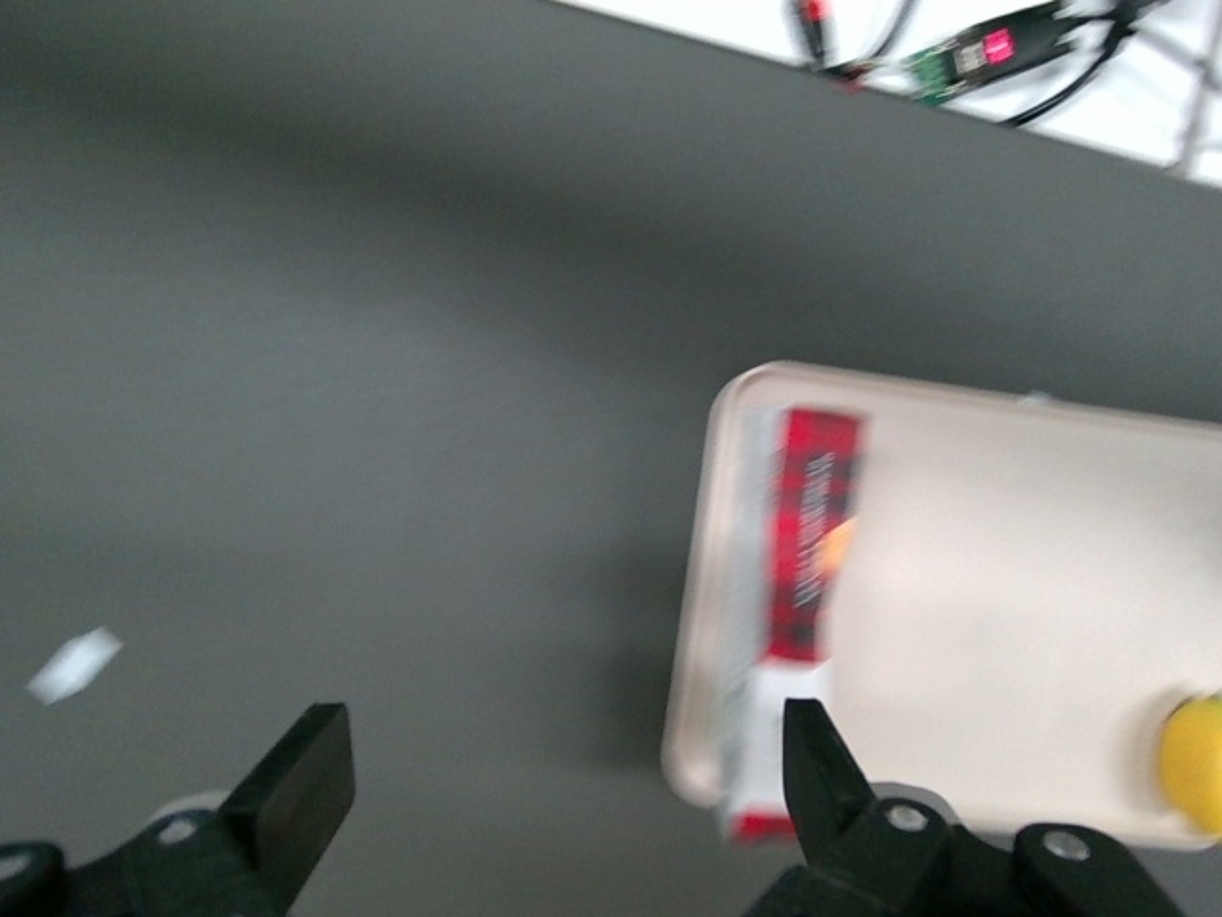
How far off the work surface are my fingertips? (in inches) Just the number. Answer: 10.9
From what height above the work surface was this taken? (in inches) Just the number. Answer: 17.2
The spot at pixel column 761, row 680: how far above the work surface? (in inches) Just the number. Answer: 2.3
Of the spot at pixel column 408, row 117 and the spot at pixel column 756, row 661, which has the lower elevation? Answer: spot at pixel column 408, row 117
